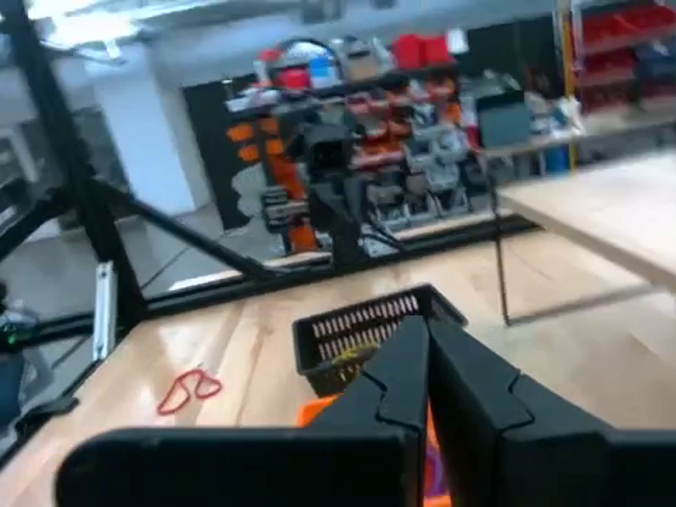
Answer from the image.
Q: Which is at a greater distance from the camera, the spot at 3,411 or the spot at 127,75?
A: The spot at 127,75.
Q: How much distance separates the camera from the spot at 490,242?
A: Roughly 0.73 m.
Q: From where this photo was taken, how far away is the spot at 431,114?
A: Roughly 2.20 m.
Q: Is the separation between the spot at 255,338 and the camera under 0.4 m? Yes or no?
A: No.
